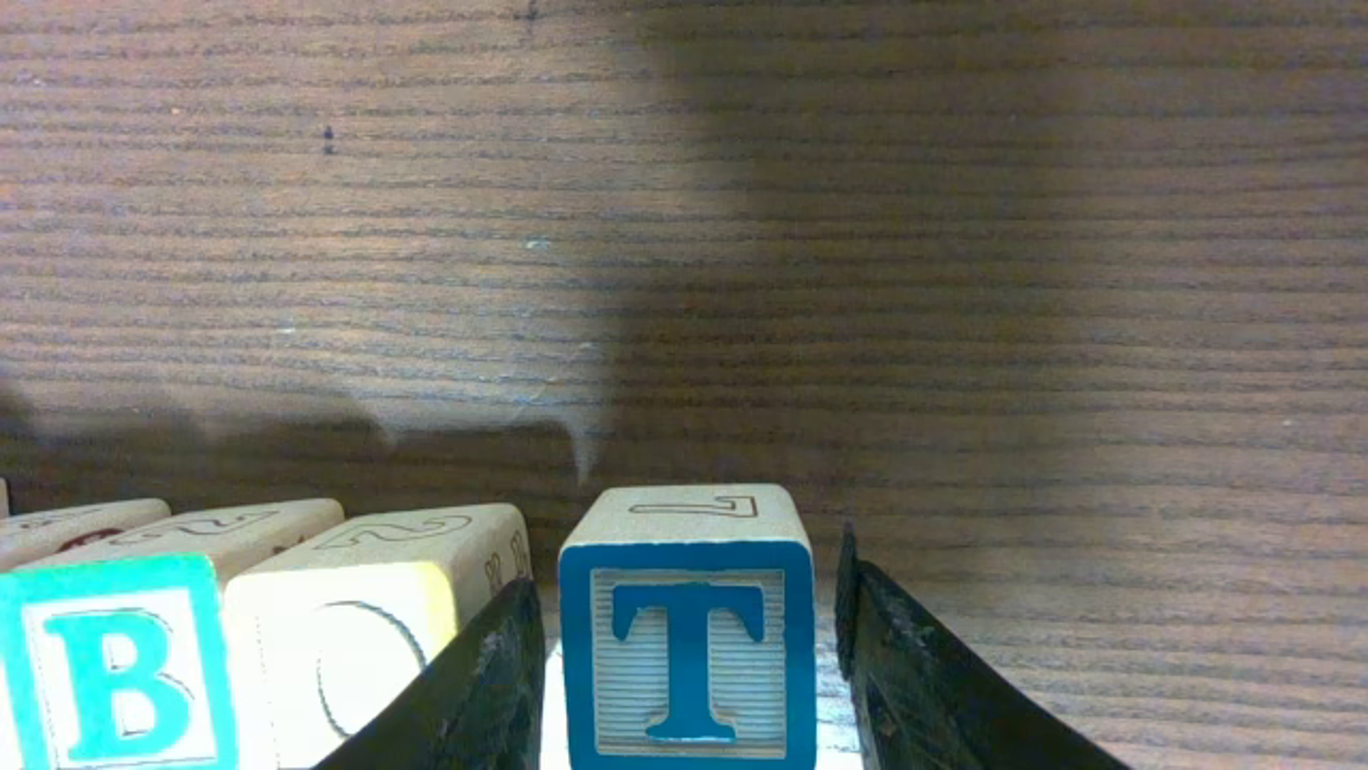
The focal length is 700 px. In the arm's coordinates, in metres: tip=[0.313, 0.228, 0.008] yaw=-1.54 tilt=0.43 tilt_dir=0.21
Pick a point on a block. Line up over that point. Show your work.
Block: at (687, 557)
Going straight down, the gripper lands at: (675, 636)
Error right in the picture ≈ 0.002 m
Error up in the picture ≈ 0.015 m
Picture right, in the arm's axes = (cos(yaw), sin(yaw)) = (cos(-1.54), sin(-1.54)) = (0.031, -1.000)
Picture up, in the arm's axes = (-sin(yaw), cos(yaw)) = (1.000, 0.031)
Move = error right · picture right + error up · picture up = 0.002 · (0.031, -1.000) + 0.015 · (1.000, 0.031) = (0.015, -0.002) m
New position = tip + move = (0.313, 0.228) + (0.015, -0.002) = (0.328, 0.226) m
Length of the move = √(0.015² + (-0.002)²) = 0.015 m
Lined up to begin with (within 0.02 m)? 0.015 < 0.02, so yes
